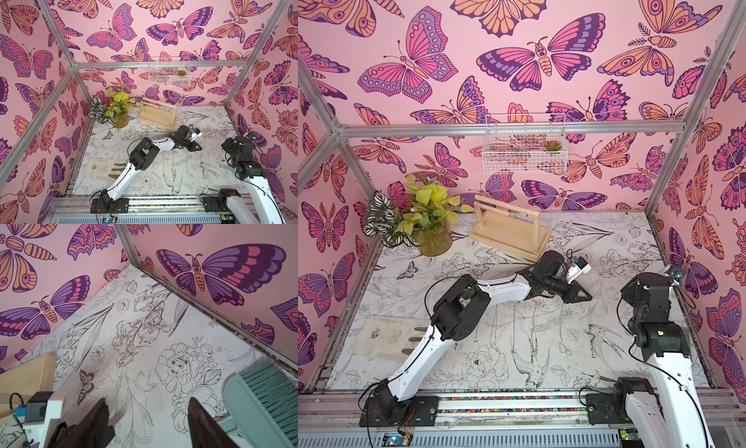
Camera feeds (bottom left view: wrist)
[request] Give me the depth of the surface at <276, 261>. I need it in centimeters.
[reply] 18.0 cm.
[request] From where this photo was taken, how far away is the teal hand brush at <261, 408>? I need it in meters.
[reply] 0.216 m.
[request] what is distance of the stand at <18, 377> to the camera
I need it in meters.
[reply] 0.430 m.
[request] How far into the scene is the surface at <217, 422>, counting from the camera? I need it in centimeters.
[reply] 22.7 cm.
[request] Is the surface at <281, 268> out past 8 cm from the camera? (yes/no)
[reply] Yes.
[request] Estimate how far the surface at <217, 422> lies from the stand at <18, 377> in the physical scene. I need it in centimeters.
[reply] 61.1 cm.
